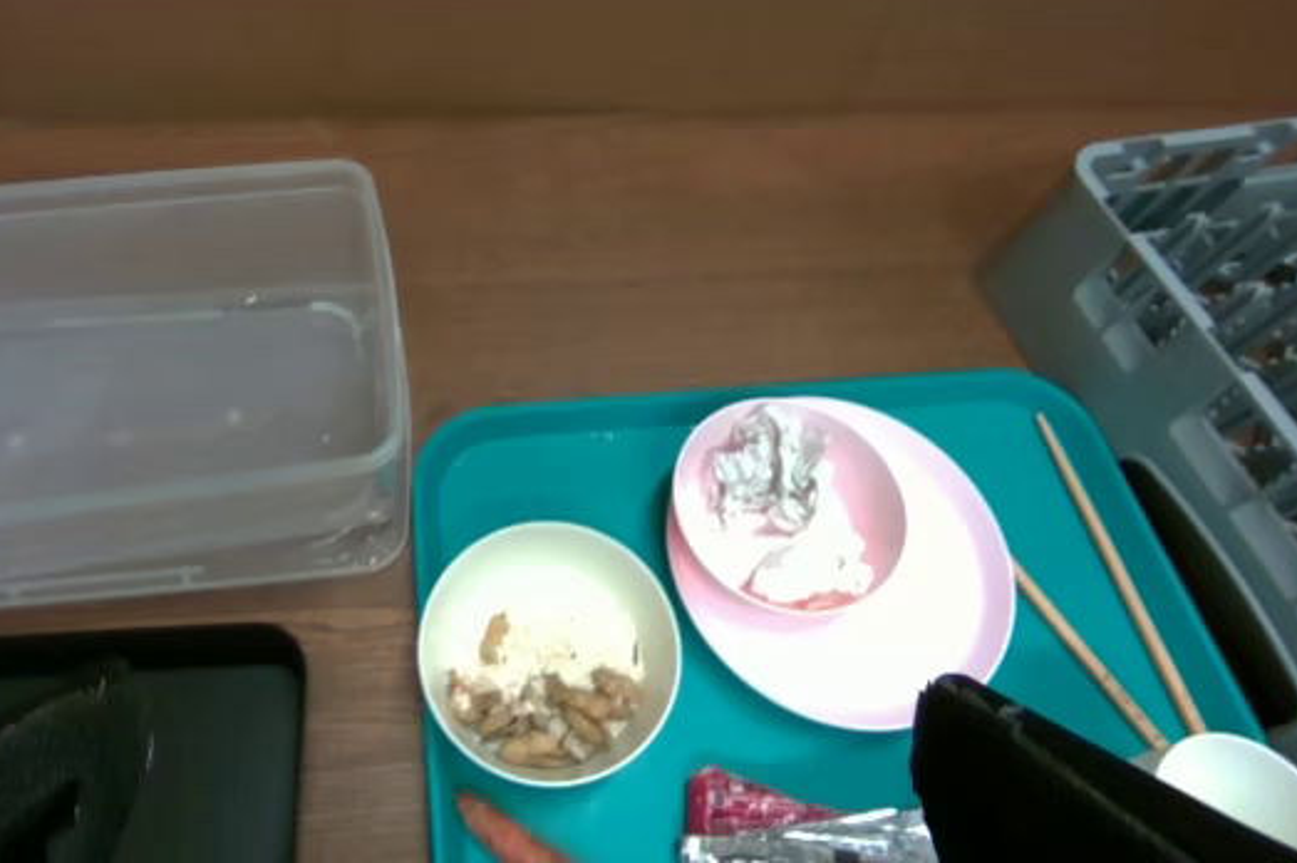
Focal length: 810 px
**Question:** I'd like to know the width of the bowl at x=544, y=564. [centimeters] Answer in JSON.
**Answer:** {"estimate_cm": 12.1}

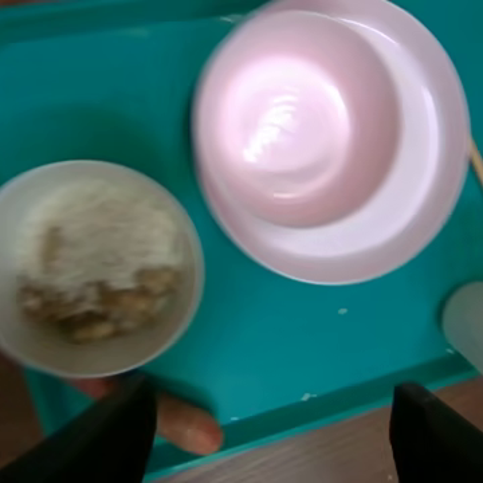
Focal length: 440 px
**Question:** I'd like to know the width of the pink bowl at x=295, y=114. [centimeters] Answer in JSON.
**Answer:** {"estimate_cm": 12.0}

